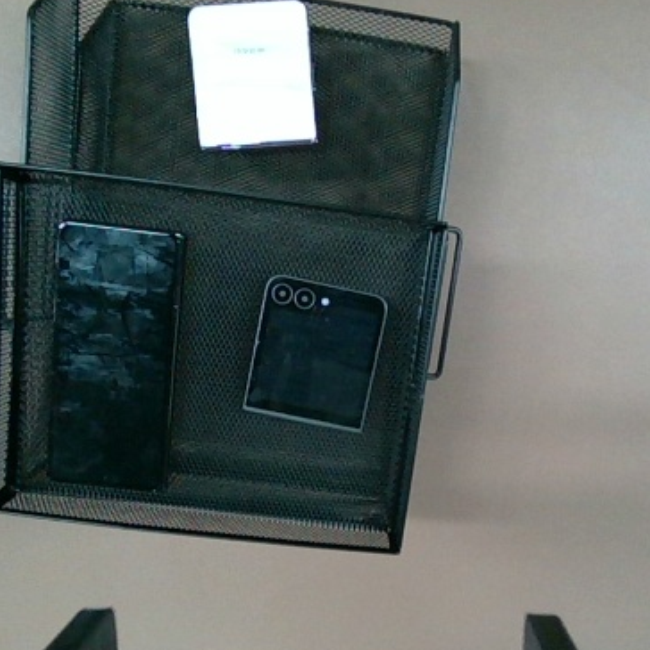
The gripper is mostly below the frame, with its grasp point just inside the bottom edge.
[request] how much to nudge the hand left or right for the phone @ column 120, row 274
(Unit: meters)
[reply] Looks like 0.133 m to the left.
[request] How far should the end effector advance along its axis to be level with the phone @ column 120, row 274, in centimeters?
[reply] I'd say 25.0 cm.
